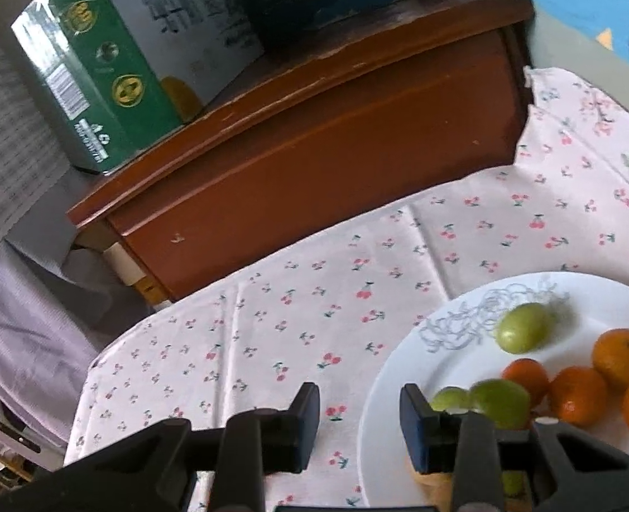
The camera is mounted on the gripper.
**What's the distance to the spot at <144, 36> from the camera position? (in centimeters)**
about 31.7 cm

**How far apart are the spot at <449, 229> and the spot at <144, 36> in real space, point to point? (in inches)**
about 12.8 in

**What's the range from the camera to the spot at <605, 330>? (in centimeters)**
about 20.4 cm

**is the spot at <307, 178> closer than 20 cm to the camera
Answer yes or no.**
no

